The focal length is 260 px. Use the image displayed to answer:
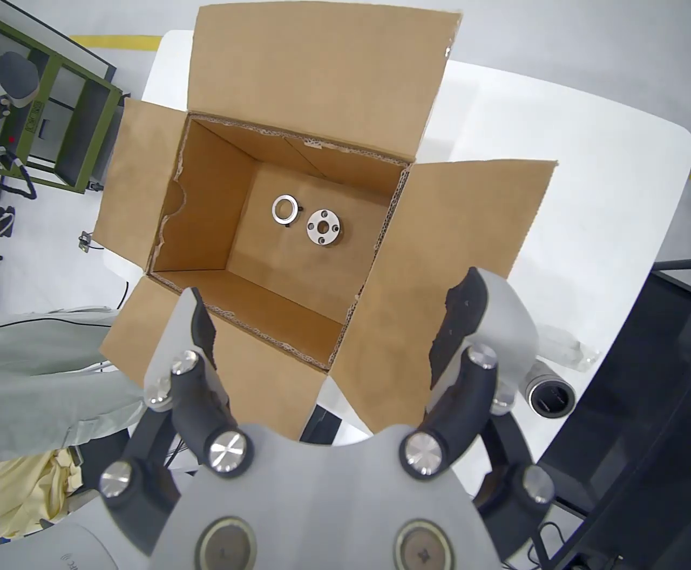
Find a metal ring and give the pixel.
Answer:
[284, 208]

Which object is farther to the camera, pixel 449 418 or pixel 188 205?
pixel 188 205

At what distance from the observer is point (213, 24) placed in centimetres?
27.6

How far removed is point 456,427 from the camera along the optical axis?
0.063 m

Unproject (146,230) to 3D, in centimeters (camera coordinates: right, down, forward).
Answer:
(-26.9, -6.2, 35.6)

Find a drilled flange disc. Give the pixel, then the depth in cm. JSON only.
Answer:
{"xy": [325, 226], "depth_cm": 42.6}

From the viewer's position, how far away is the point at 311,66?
246mm

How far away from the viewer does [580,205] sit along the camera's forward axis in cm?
31.9

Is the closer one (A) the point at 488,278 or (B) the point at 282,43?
(A) the point at 488,278

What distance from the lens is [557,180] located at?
32.7 centimetres

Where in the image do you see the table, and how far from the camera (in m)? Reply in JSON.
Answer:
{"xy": [593, 161], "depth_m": 0.310}

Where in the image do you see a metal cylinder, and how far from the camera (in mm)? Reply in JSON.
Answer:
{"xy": [548, 397], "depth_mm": 294}

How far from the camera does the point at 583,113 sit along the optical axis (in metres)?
0.309

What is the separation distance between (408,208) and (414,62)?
0.126 m

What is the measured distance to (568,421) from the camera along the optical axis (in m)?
0.777

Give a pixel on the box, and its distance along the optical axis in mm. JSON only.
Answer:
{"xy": [205, 215], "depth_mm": 418}

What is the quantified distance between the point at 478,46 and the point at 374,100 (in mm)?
1064

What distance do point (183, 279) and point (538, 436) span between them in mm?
570

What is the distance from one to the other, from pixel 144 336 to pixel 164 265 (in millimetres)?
108

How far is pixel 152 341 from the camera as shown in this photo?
325mm

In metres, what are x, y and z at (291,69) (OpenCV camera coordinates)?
(-0.047, -0.210, 0.255)

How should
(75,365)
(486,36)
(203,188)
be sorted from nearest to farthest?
(203,188), (75,365), (486,36)
